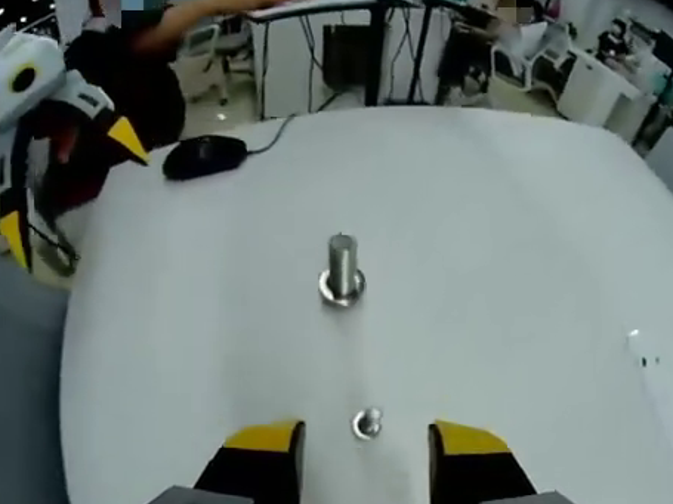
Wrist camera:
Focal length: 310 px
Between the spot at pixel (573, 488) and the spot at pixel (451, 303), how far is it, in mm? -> Roughly 199 millimeters
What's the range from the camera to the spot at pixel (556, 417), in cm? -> Roughly 18 centimeters
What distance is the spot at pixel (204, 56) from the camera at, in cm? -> Roughly 188 centimeters
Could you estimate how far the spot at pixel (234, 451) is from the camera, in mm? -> Roughly 83 millimeters
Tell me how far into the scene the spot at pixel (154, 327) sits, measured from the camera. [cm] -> Roughly 23 centimeters
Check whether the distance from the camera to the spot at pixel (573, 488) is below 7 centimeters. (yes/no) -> No
